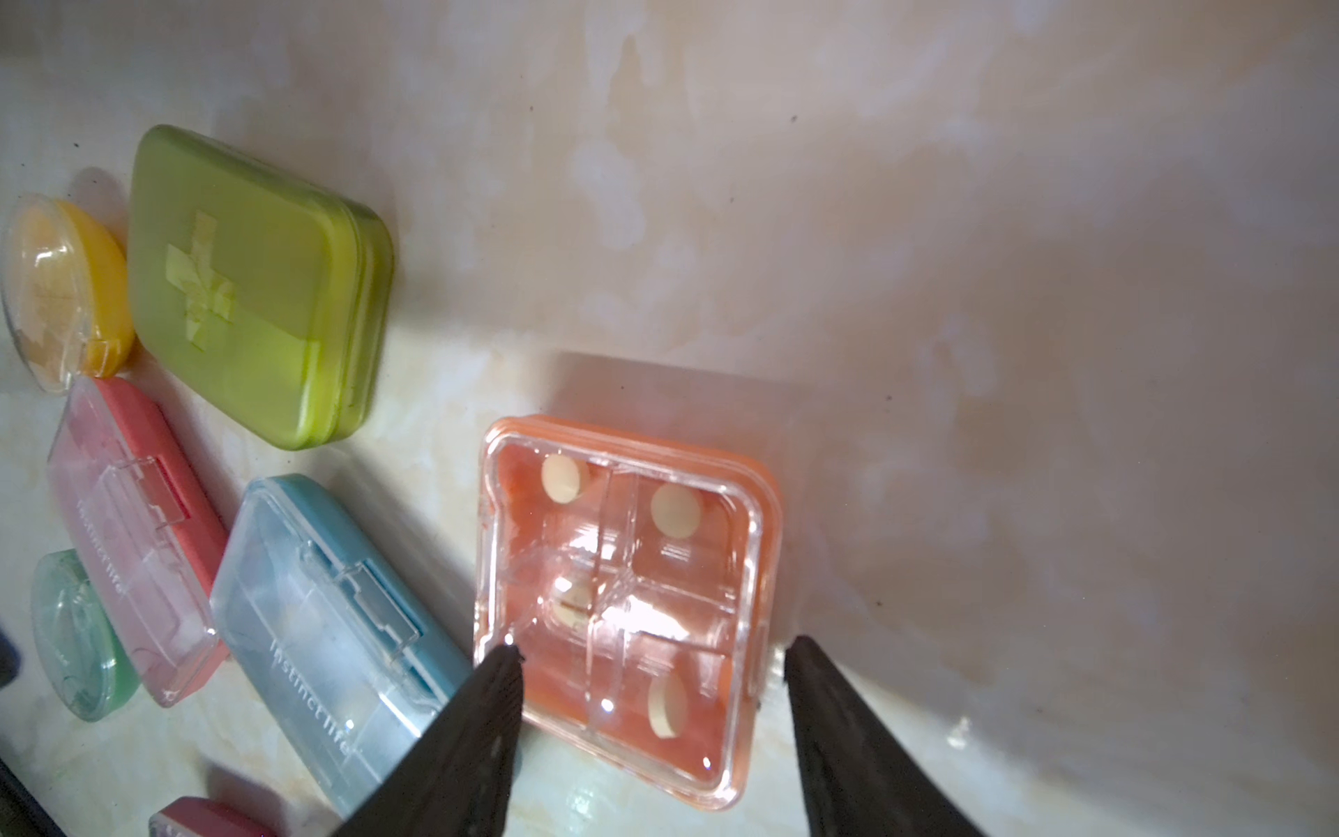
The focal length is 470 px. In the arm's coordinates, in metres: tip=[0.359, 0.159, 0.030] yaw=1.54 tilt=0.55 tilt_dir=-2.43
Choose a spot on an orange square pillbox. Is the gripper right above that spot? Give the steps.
Orange square pillbox: pixel (623, 579)
Where the gripper would land: (665, 667)
Gap right in the picture ≈ -0.011 m
Gap up in the picture ≈ 0.015 m
Picture right, in the arm's axes = (cos(yaw), sin(yaw)) = (cos(1.54), sin(1.54)) = (0.031, 1.000)
Picture up, in the arm's axes = (-sin(yaw), cos(yaw)) = (-1.000, 0.031)
Move = gap right × picture right + gap up × picture up = -0.011 × (0.031, 1.000) + 0.015 × (-1.000, 0.031) = (-0.015, -0.011) m
Goal = tip + move = (0.359, 0.159) + (-0.015, -0.011) = (0.344, 0.148) m
Length of the move = √((-0.015)² + (-0.011)²) = 0.019 m
Lined up (within 0.02 m)? 0.019 < 0.02, so yes
